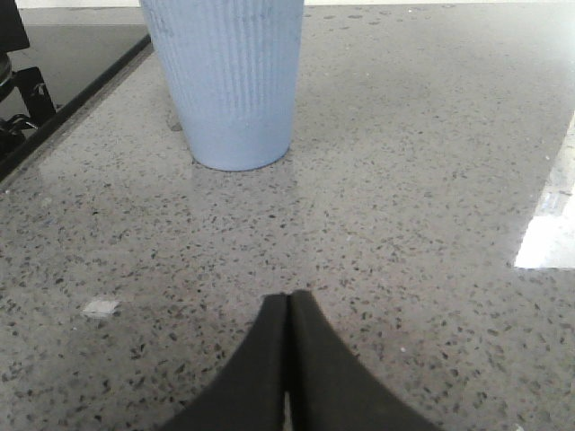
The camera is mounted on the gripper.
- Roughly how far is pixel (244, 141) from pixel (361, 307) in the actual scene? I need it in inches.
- 4.3 in
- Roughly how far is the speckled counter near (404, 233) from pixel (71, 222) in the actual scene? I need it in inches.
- 5.9 in
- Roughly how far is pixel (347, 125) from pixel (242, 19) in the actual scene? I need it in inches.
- 4.2 in
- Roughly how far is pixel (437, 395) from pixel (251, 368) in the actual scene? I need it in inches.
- 3.4 in
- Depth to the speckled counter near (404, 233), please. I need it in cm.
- 19.1 cm
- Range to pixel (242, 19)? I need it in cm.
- 18.6 cm
